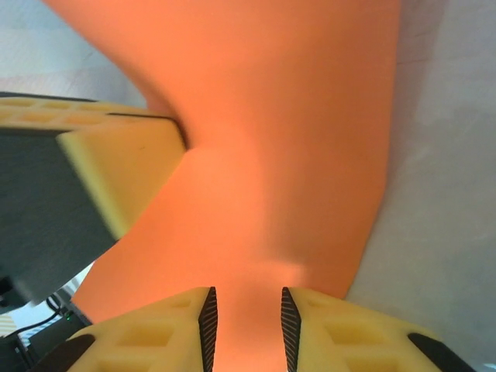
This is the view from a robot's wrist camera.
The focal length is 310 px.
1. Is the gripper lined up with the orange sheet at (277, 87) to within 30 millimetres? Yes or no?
no
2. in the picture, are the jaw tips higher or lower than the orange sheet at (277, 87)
lower
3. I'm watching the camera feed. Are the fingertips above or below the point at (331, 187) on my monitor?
below
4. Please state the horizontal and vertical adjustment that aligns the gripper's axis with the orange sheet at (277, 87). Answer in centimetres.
right by 0.7 centimetres, then up by 6.1 centimetres
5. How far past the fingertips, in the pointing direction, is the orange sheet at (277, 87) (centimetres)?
about 1.4 centimetres
